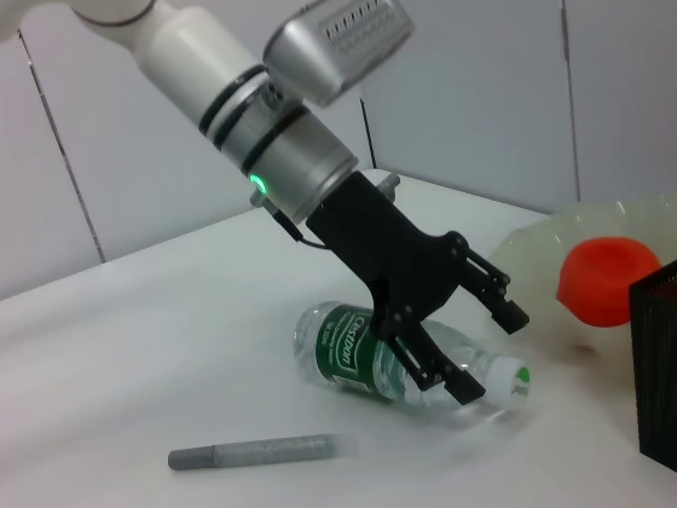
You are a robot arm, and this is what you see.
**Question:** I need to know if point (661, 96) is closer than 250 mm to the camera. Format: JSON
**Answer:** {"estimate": false}

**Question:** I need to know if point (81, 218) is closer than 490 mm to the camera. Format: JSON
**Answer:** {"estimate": false}

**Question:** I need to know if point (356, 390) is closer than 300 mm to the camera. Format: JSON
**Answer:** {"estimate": false}

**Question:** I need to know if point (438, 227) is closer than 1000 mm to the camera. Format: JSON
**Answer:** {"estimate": true}

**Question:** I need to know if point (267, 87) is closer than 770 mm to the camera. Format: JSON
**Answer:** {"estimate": true}

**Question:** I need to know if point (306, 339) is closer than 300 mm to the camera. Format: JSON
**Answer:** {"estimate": false}

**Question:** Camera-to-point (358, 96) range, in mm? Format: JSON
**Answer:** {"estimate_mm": 1050}

